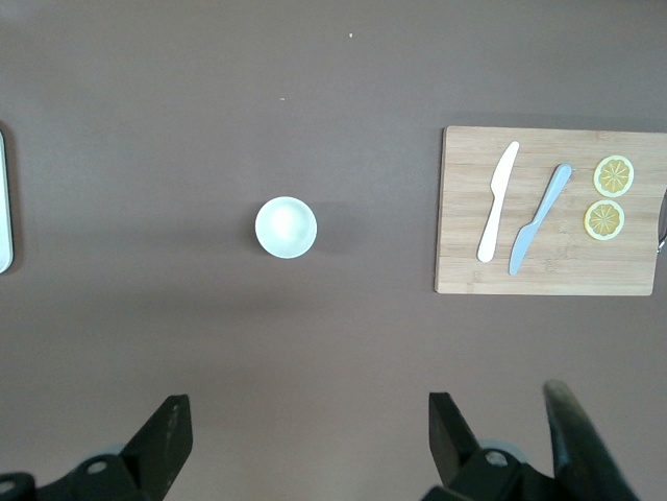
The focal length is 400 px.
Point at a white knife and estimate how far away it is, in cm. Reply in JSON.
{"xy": [503, 169], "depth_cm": 56.2}
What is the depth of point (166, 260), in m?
0.580
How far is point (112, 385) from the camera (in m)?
0.603
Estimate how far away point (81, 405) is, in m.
0.606
